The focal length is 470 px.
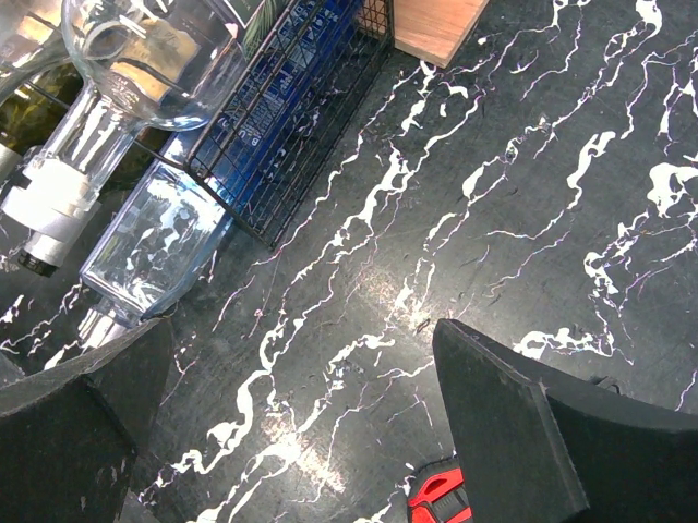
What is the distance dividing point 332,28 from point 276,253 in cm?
16.7

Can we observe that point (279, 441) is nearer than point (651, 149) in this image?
Yes

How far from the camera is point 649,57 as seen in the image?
1.221 ft

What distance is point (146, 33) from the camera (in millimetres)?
206

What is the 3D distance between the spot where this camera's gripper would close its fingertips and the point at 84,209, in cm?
14.6

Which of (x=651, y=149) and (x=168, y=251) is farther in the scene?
(x=651, y=149)

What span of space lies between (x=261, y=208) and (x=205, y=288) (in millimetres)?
77

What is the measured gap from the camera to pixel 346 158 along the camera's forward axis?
14.96 inches

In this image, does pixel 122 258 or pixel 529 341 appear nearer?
pixel 122 258

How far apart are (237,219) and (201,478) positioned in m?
0.19

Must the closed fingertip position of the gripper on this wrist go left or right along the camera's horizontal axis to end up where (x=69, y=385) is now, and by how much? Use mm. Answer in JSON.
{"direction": "left", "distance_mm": 38}

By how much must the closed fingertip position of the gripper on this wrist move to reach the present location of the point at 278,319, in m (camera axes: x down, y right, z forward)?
(0.024, -0.039, 0.206)

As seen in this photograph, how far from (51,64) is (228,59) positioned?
135 mm

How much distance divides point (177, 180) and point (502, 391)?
0.27m

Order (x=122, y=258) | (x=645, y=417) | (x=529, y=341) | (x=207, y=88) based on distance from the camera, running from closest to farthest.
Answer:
(x=645, y=417)
(x=207, y=88)
(x=122, y=258)
(x=529, y=341)

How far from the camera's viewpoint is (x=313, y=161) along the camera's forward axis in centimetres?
38.1

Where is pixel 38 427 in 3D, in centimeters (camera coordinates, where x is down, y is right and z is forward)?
(2.7, -5.0, 7.1)

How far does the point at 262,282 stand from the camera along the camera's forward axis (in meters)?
0.36

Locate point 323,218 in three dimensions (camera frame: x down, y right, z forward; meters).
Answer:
(-0.034, -0.021, 0.370)

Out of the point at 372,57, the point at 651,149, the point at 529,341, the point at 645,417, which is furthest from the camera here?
the point at 372,57

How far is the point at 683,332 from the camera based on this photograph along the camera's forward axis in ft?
1.06

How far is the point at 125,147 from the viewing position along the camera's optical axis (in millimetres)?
232

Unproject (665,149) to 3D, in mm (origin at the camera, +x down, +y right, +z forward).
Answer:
(-79, 224, 354)

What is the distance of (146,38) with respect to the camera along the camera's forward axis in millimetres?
206

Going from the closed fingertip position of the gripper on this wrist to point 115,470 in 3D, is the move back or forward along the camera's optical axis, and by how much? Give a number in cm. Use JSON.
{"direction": "back", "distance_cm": 4.8}

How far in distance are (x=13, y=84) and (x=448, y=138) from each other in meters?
0.29

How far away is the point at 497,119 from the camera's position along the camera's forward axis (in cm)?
37.4
